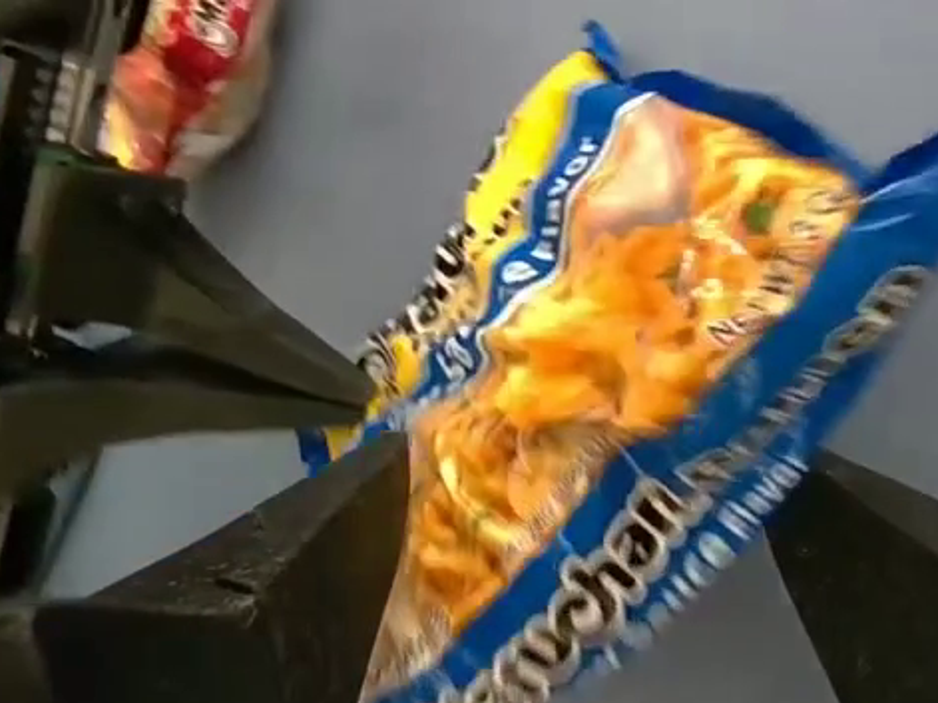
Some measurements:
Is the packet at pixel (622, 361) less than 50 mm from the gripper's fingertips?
Yes
